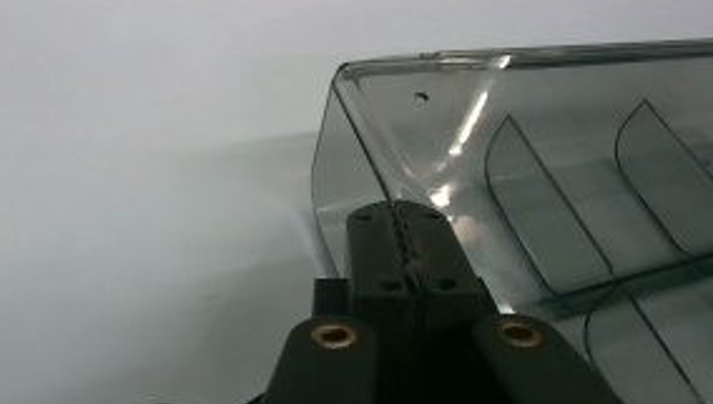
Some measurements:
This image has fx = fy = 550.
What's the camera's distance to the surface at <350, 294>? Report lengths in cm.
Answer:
8.3 cm
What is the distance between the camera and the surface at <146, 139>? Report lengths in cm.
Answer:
16.3 cm
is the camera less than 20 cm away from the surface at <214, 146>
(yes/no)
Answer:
yes
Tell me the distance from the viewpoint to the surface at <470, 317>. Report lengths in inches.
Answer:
3.1 in
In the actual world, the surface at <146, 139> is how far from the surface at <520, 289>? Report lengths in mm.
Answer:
121 mm
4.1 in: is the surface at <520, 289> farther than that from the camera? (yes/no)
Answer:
yes
